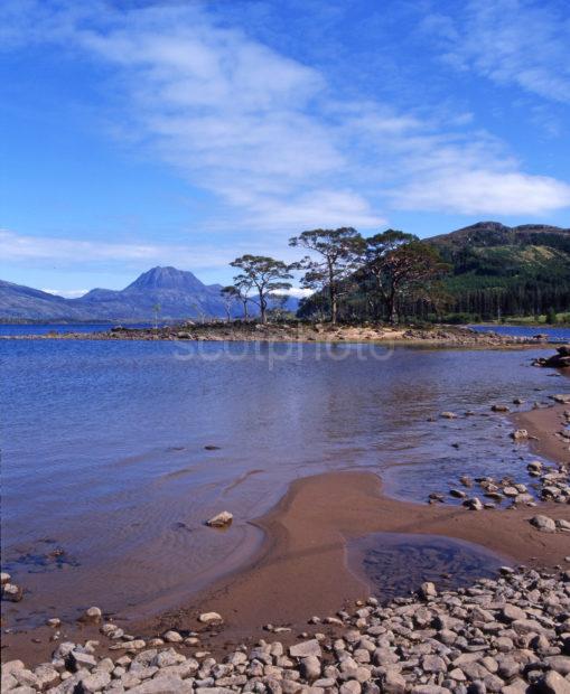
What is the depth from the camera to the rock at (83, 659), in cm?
650.0
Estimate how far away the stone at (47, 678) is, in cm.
627.3
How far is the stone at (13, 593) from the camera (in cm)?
832.0
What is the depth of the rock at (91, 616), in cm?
779.5
